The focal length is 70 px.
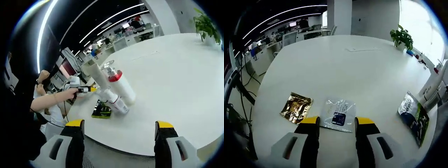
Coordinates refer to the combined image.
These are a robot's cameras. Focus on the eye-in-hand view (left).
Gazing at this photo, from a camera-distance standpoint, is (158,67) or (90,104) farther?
(90,104)

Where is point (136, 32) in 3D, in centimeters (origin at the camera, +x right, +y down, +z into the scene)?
(81.2, -221.4, 229.3)

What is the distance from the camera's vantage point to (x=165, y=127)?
0.226 ft

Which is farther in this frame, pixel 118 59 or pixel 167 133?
pixel 118 59

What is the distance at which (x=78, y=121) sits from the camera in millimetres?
94

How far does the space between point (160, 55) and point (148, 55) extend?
0.328 ft

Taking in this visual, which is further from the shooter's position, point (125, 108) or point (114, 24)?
point (114, 24)

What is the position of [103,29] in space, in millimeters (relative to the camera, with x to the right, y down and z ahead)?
(-948, -4305, 4213)

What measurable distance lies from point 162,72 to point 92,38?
18.785 feet

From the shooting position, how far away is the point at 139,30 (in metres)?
2.473

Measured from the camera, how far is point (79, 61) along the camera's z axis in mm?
3775

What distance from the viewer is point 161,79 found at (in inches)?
10.56

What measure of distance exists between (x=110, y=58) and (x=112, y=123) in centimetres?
89.5

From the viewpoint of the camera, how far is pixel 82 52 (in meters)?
4.628

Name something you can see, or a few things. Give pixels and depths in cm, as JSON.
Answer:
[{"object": "dark green sachet", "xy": [102, 110], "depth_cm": 32.5}, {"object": "red collar", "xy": [115, 77], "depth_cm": 20.0}, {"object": "smaller white bottle", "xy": [117, 102], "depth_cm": 20.8}]

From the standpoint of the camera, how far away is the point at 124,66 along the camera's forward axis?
54.1cm

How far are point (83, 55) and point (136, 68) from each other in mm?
5489

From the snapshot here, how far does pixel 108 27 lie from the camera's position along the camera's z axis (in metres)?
4.165
